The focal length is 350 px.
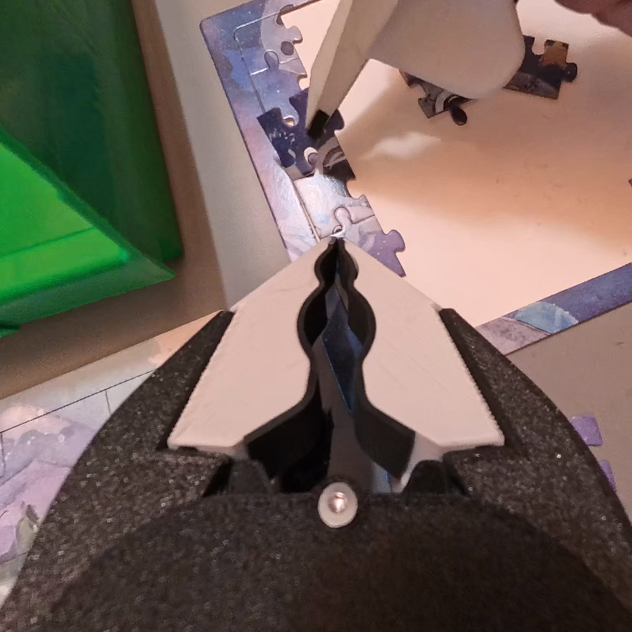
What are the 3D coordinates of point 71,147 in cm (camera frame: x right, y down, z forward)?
(-6.2, -4.4, 9.1)

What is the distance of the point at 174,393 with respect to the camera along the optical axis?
7.7 cm

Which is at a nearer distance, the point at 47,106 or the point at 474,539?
the point at 474,539

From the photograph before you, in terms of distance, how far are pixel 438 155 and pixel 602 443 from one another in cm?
13.5

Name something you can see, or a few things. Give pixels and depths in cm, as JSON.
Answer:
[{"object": "green bin", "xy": [14, 84], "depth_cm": 7.4}, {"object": "grey table", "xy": [623, 373], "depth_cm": 13.2}, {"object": "puzzle tray", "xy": [604, 293], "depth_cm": 13.6}]

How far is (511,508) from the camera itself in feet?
0.185

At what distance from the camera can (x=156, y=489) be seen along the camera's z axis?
0.063 m

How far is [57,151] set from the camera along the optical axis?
83mm

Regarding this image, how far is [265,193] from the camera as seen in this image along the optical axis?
0.531ft

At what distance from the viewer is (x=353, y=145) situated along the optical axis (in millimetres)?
158

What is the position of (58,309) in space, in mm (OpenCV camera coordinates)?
(-91, -4, 135)

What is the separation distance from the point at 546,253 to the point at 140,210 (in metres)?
0.161

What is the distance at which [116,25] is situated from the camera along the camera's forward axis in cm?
15.0

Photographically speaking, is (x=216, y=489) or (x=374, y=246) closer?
(x=216, y=489)

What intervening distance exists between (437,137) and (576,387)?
122 millimetres

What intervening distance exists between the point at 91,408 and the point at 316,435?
0.121 m

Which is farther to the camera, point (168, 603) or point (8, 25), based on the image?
point (8, 25)

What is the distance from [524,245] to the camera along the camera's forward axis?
5.60 inches
